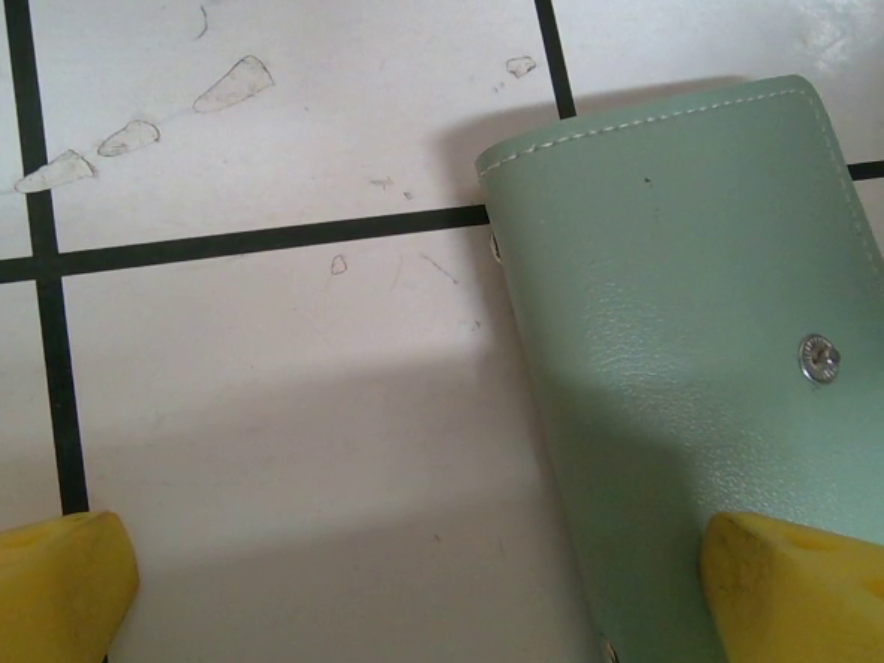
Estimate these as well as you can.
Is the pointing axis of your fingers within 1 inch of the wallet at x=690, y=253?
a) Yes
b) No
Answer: b
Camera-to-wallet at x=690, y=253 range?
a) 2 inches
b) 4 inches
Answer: b
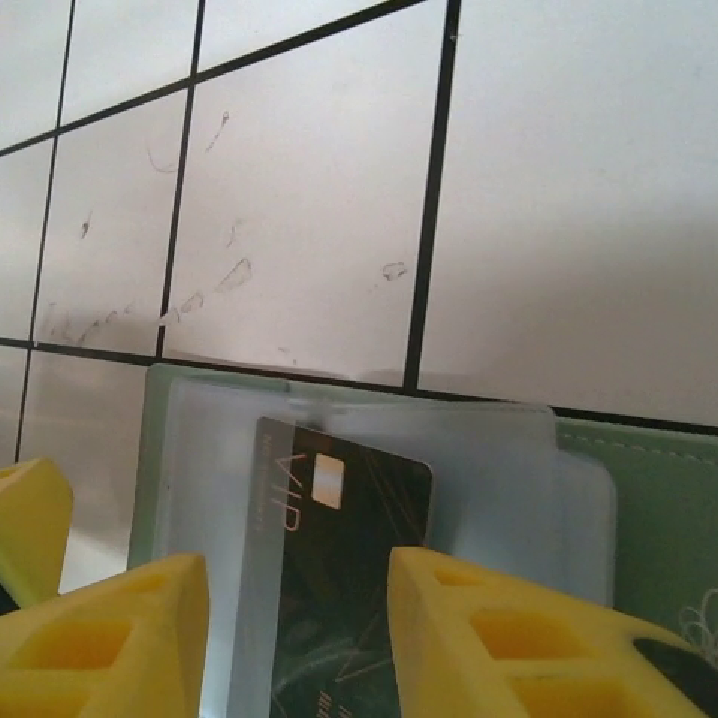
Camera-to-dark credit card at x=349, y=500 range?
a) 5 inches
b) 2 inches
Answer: a
